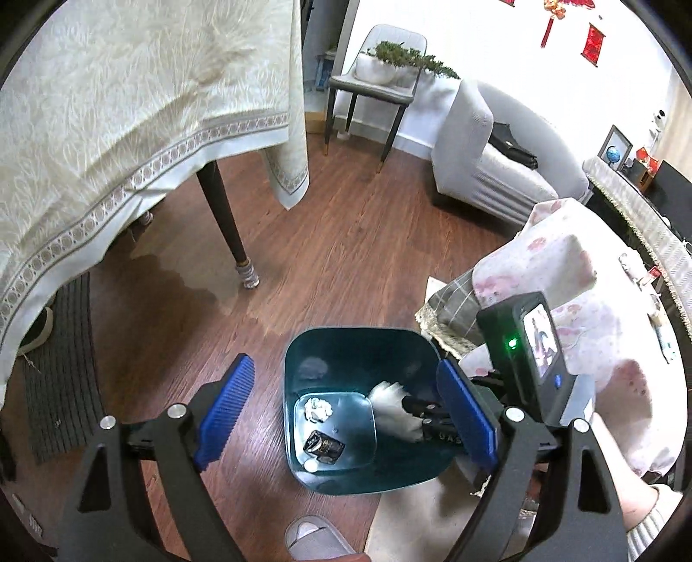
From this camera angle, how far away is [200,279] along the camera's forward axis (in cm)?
68.4

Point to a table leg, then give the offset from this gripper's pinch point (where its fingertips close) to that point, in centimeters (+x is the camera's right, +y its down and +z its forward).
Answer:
(226,225), offset (-25.0, -16.6, 38.9)

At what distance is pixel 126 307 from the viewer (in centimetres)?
56.8

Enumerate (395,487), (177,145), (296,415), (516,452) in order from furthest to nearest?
(296,415) → (395,487) → (177,145) → (516,452)

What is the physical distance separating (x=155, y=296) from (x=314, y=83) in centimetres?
302.5

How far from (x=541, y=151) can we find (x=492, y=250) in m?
0.673

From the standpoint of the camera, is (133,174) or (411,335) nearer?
(133,174)

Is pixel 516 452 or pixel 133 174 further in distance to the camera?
pixel 133 174

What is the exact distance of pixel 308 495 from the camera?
1.379 feet

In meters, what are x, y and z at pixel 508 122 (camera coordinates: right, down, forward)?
(0.937, -0.936, 1.078)

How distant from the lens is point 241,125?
0.915ft

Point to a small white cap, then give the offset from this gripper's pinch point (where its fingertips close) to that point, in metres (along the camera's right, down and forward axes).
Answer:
(310, 466), offset (-0.068, 0.331, 0.320)

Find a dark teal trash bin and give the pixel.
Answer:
(302,359)

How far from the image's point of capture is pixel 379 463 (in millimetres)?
456

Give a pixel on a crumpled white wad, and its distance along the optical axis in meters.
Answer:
(318, 409), 0.515 meters

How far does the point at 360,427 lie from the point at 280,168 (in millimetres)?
549

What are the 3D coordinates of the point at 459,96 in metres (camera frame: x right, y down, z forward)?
(0.527, -0.870, 0.898)

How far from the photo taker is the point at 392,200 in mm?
1118

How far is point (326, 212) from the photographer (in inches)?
38.25

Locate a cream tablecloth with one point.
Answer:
(129, 108)

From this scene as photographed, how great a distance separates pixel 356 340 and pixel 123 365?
0.594 meters

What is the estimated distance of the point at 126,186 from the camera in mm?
171

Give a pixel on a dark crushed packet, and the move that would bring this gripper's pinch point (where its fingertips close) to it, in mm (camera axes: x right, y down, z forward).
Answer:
(324,445), offset (-40, 287, 339)
